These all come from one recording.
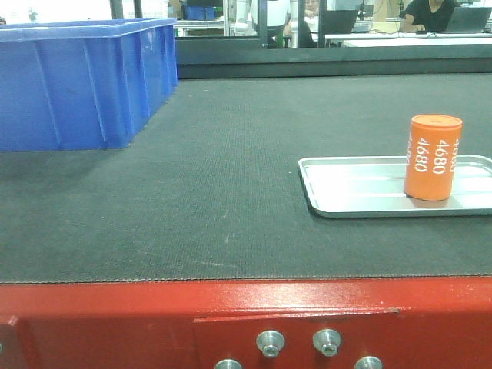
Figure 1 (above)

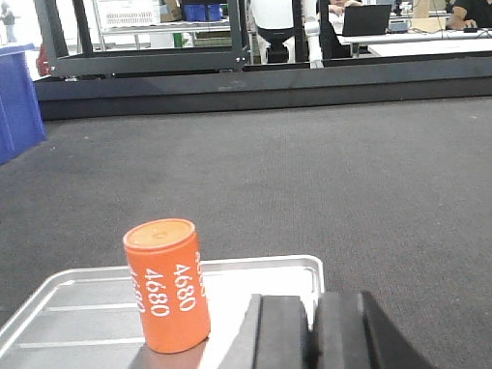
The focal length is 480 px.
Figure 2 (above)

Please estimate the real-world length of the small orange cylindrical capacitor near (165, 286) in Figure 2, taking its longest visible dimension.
8.9 cm
